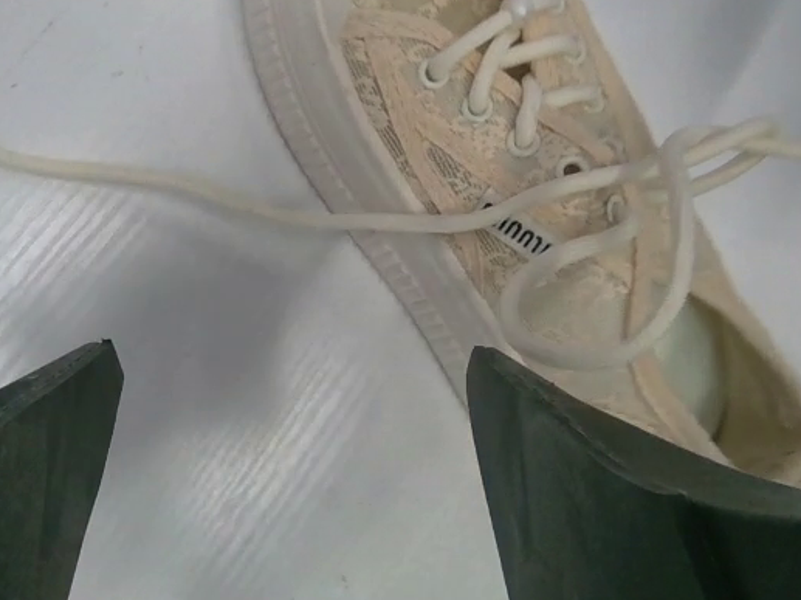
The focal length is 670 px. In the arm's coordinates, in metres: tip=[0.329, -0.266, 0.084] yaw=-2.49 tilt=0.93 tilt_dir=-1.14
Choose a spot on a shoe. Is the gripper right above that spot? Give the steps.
Shoe: at (454, 110)
Spot straight below the gripper: (241, 335)
Gap right in the picture ≈ 0.053 m
Gap up in the picture ≈ 0.066 m
Picture right, in the arm's axes = (cos(yaw), sin(yaw)) = (cos(-2.49), sin(-2.49)) = (-0.795, -0.606)
Picture up, in the arm's axes = (-sin(yaw), cos(yaw)) = (0.606, -0.795)
Move = gap right × picture right + gap up × picture up = 0.053 × (-0.795, -0.606) + 0.066 × (0.606, -0.795) = (-0.002, -0.085) m
New position = tip + move = (0.329, -0.266) + (-0.002, -0.085) = (0.327, -0.351) m
Distance to move = √((-0.002)² + (-0.085)²) = 0.085 m
Lined up (within 0.02 m)? 0.085 ≥ 0.02, so no
